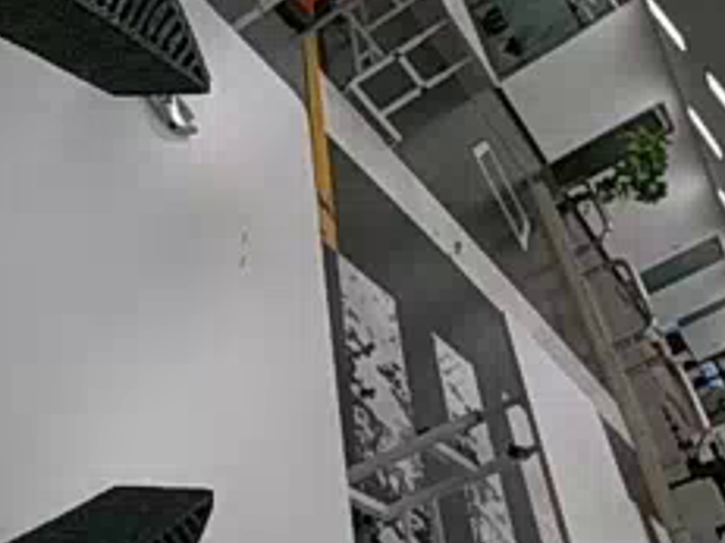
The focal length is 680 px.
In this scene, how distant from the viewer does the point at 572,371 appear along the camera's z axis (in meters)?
5.587

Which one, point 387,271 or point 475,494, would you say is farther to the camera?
point 387,271

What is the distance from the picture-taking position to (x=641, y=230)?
9.499 m

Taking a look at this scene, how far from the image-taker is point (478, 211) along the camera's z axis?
527.6 cm

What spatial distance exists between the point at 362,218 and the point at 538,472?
1664 mm

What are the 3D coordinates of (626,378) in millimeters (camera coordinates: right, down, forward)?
(2705, 1100, 6681)

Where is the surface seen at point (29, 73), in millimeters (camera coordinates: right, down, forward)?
(-264, -159, 593)

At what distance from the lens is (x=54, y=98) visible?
60.4 centimetres

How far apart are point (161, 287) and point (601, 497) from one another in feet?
4.006

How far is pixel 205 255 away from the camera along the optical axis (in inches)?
26.32

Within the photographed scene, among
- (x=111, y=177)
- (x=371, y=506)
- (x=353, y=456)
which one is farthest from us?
(x=353, y=456)

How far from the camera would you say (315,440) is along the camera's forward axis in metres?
0.663

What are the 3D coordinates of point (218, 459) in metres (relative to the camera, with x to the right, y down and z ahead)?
(-0.109, 0.146, 0.544)

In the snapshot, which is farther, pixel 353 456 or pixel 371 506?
pixel 353 456

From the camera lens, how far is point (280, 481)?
23.25 inches

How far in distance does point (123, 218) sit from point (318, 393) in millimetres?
252

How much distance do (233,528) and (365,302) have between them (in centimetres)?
223.9

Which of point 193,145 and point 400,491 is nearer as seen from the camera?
point 193,145

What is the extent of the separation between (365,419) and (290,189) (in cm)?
154.9

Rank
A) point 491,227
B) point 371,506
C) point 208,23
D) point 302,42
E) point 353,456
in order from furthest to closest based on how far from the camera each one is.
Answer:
point 491,227, point 302,42, point 353,456, point 371,506, point 208,23

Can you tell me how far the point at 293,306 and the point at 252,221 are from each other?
10.5cm

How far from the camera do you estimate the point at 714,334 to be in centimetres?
975.8

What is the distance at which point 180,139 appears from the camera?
0.737 meters
